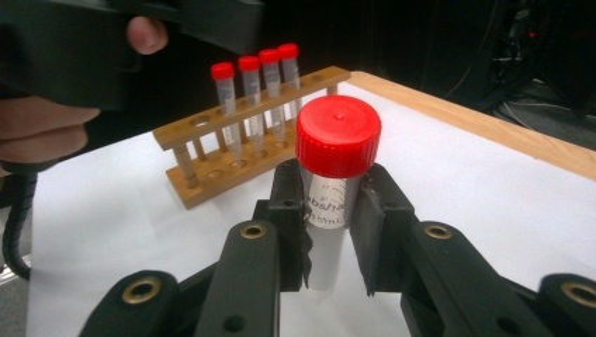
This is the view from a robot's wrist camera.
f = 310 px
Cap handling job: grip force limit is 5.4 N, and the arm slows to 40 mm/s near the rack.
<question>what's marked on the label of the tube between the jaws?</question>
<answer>dark handwritten-looking text</answer>
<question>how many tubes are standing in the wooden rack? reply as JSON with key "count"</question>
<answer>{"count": 4}</answer>
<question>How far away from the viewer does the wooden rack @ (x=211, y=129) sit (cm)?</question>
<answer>30.7</answer>
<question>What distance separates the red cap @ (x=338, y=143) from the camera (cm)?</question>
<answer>7.1</answer>
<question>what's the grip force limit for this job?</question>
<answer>5.4 N</answer>
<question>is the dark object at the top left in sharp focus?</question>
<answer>No, it's blurry and very dark.</answer>
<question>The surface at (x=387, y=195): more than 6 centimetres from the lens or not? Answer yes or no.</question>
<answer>yes</answer>
